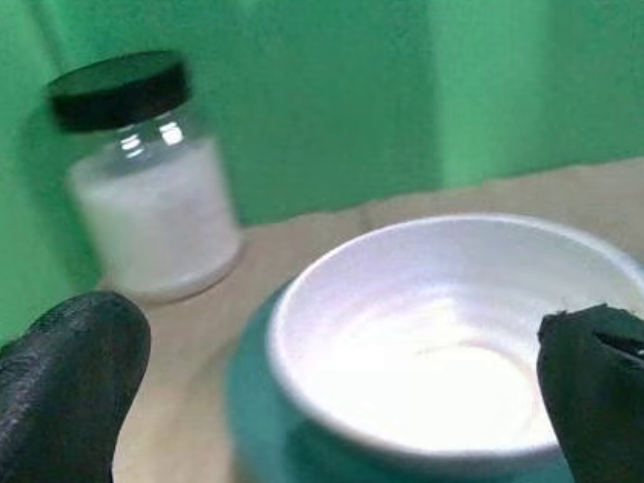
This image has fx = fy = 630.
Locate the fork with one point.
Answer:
Not in frame.
Distance, the glossy white bowl near (457, 349) to the spot at pixel (223, 214)? No need to be exact. Say it as you would aloud.
Answer:
Twenty-one centimetres.
